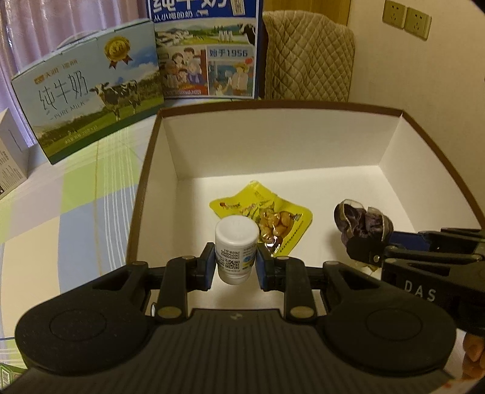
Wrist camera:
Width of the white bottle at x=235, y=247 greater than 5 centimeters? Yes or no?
No
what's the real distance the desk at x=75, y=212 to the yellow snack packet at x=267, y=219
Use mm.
Roughly 276 millimeters
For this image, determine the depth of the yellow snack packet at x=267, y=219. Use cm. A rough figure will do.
Roughly 26 centimeters
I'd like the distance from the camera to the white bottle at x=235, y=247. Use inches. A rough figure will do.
Roughly 5 inches
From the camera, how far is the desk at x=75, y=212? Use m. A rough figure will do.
Roughly 0.28 meters
